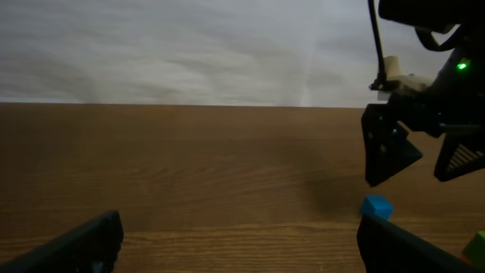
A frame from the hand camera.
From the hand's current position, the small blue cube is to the right.
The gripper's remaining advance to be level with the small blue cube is 7.4 inches.
